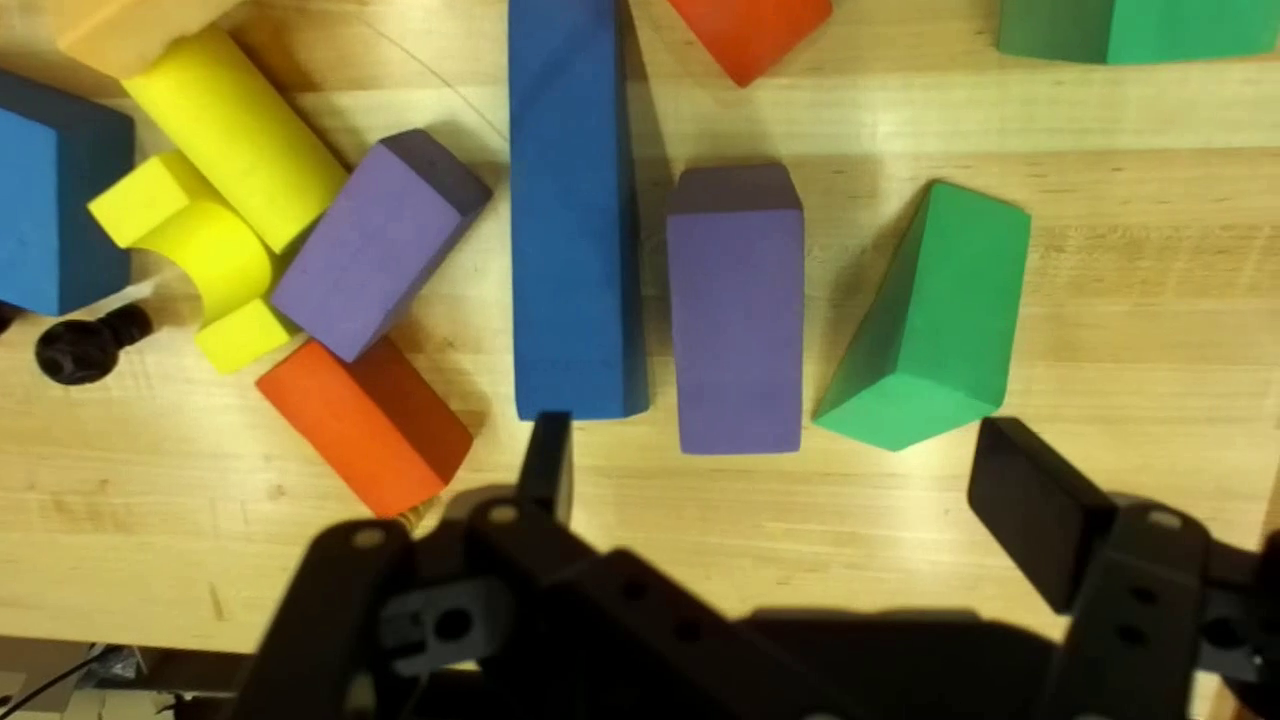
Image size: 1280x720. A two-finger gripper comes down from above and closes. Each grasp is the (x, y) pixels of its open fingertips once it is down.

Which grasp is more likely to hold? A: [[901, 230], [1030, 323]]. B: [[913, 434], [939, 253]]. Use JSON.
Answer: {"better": "A", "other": "slips"}

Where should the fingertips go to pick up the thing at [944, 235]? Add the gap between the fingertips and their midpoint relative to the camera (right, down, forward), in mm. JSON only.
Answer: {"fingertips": [[830, 322], [1020, 376]], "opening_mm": 69, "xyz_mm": [100, -4, 257]}

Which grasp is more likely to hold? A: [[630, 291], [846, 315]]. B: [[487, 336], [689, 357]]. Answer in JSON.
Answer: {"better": "A", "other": "finger_hits_object"}

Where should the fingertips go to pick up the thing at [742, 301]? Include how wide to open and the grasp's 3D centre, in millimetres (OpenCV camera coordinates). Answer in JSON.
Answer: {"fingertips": [[645, 309], [831, 302]], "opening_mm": 59, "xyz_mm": [31, -17, 235]}

